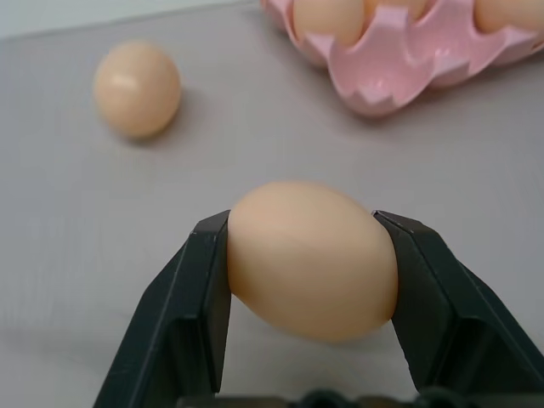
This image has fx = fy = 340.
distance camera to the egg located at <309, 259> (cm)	7.6
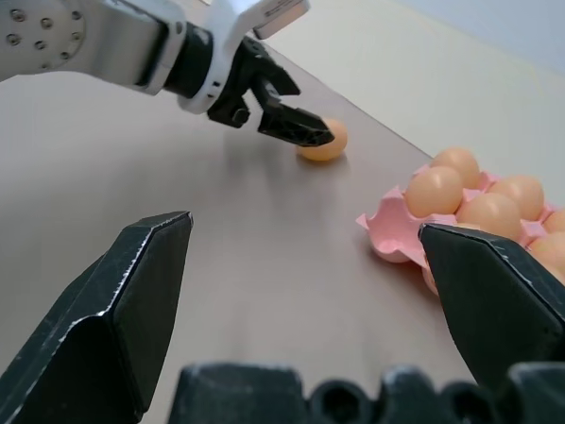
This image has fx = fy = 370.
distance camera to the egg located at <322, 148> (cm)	33.0
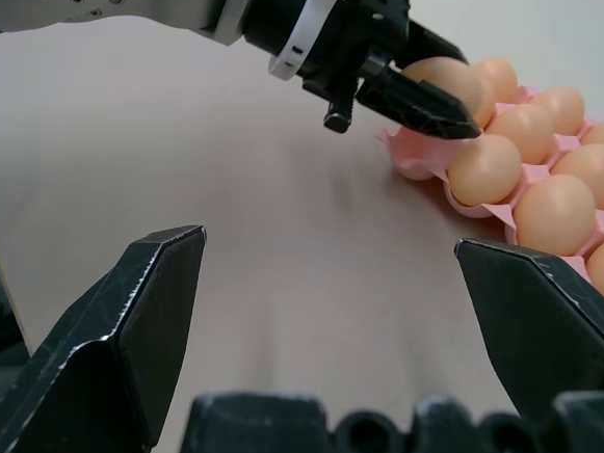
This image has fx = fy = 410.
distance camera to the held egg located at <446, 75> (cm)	23.0
